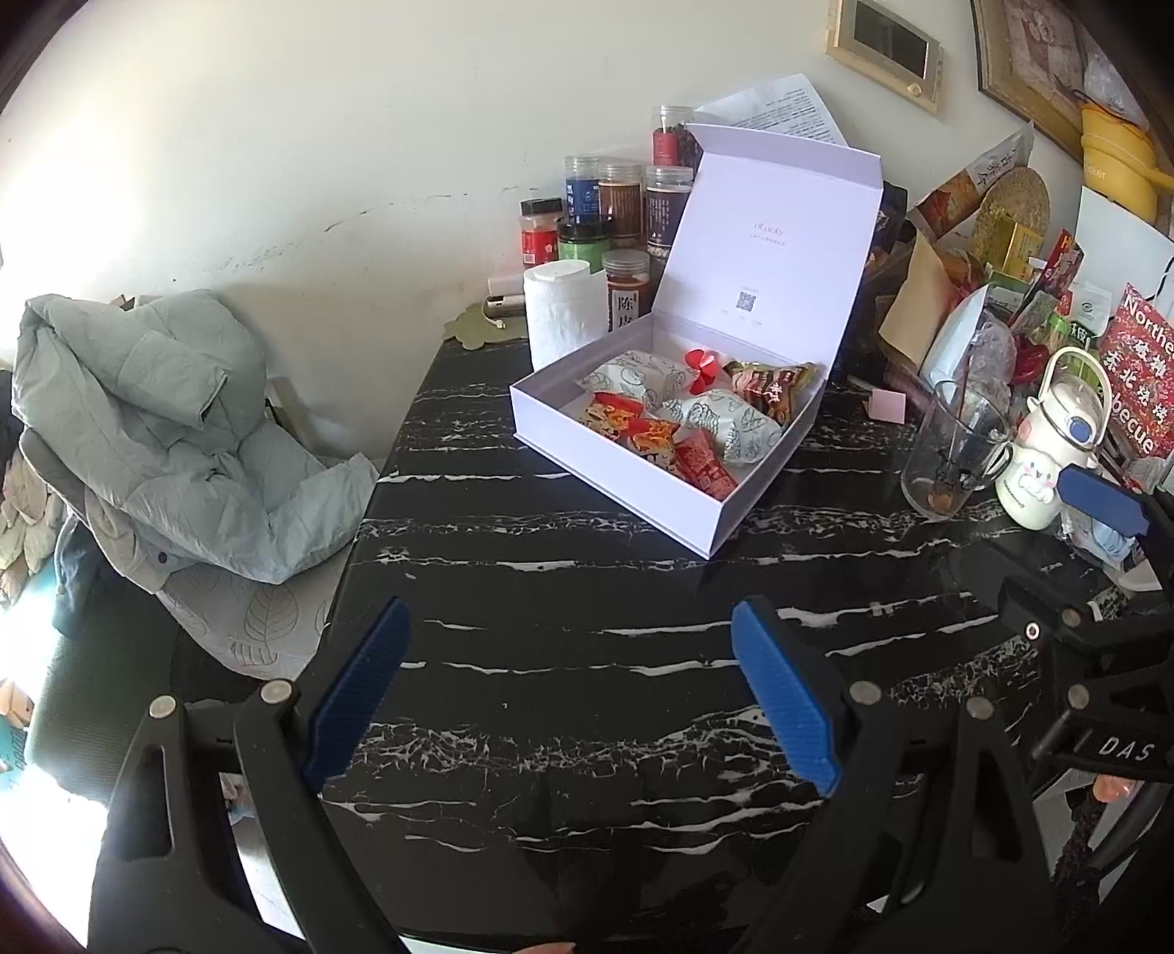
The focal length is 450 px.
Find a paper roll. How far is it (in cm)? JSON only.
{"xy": [564, 296], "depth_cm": 43.0}
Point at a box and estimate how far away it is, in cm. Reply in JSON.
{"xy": [772, 243], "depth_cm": 40.7}
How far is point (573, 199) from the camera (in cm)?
54.9
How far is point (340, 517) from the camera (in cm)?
69.4
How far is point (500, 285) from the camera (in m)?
0.624
